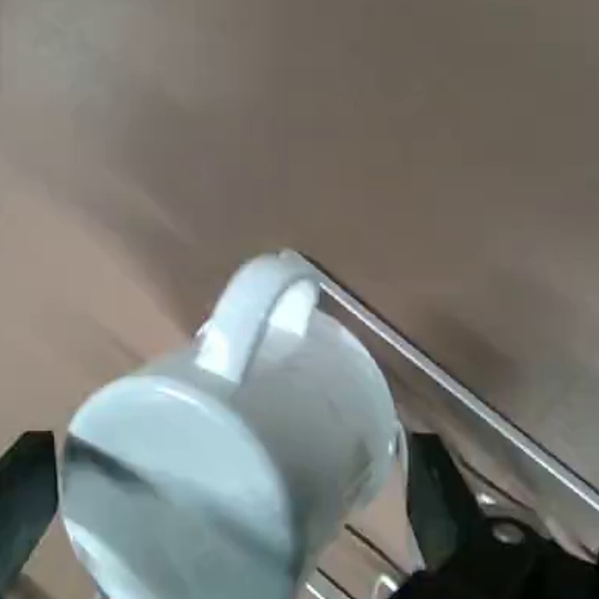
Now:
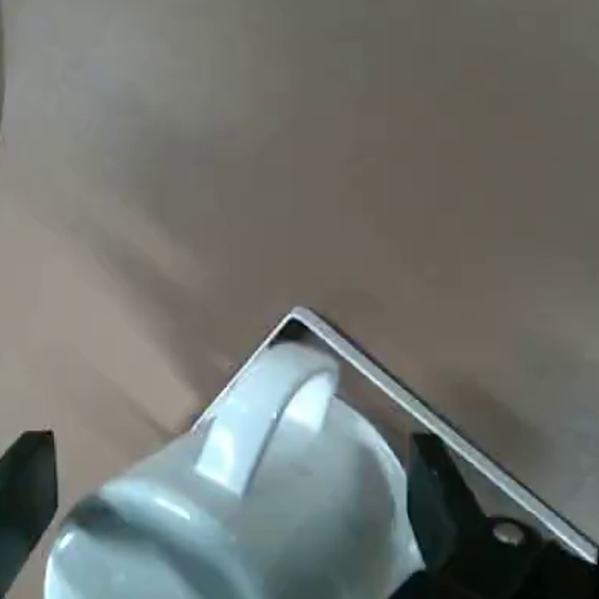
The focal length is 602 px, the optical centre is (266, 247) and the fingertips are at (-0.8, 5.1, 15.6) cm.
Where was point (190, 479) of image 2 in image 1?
[193, 371]
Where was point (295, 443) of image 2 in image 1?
[285, 346]
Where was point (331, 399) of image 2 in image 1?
[313, 308]
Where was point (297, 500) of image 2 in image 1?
[292, 392]
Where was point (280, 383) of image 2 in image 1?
[265, 284]
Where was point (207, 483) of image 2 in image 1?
[209, 375]
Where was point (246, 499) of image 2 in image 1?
[245, 387]
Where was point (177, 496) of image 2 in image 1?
[183, 386]
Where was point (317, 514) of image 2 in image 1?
[312, 405]
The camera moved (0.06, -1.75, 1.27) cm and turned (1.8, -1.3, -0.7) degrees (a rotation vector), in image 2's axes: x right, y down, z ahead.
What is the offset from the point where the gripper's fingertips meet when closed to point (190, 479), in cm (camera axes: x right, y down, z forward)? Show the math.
Match in image 1: (193, 371)
Lens distortion: small
Corrected for the turn = (193, 371) rotated by (-1.8, 1.3, 0.7) degrees = (205, 390)
Disparity in y = 390 − 479 = -89 px
Pixels from centre = 390 − 247 = 143 px
Depth = (focal length × move down − pixels from centre × move ahead) ÷ disparity = (602 × (-1.75) − 143 × 1.27) ÷ (-89) = (-1053.5 − 181.61) ÷ (-89) = -1235.11 ÷ (-89) = 13.9 cm
Right of the camera = (x − centre x) × depth ÷ focal length = (190 − 266) × 13.9 ÷ 602 = -1.8 cm
Down from the camera = (y − centre y) × depth ÷ focal length = (479 − 247) × 13.9 ÷ 602 = 5.4 cm
Offset = (right, down, depth) − fingertips = (-1.8, 5.4, 13.9) − (-0.8, 5.1, 15.6) = (-1.0, 0.3, -1.7) cm
Would the fingertips close on that exact spot? yes
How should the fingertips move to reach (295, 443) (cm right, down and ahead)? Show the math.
Match in image 1: (285, 346)
Lens distortion: small
Corrected for the turn = (285, 346) rotated by (-1.8, 1.3, 0.7) degrees = (297, 366)
Disparity in y = 366 − 443 = -77 px
Pixels from centre = 366 − 247 = 119 px
Depth = (focal length × move down − pixels from centre × move ahead) ÷ disparity = (602 × (-1.75) − 119 × 1.27) ÷ (-77) = (-1053.5 − 151.13) ÷ (-77) = -1204.63 ÷ (-77) = 15.6 cm
Right of the camera = (x − centre x) × depth ÷ focal length = (295 − 266) × 15.6 ÷ 602 = 0.8 cm
Down from the camera = (y − centre y) × depth ÷ focal length = (443 − 247) × 15.6 ÷ 602 = 5.1 cm
Offset = (right, down, depth) − fingertips = (0.8, 5.1, 15.6) − (-0.8, 5.1, 15.6) = (1.6, 0.0, 0.0) cm
Would the fingertips close on that exact spot? yes
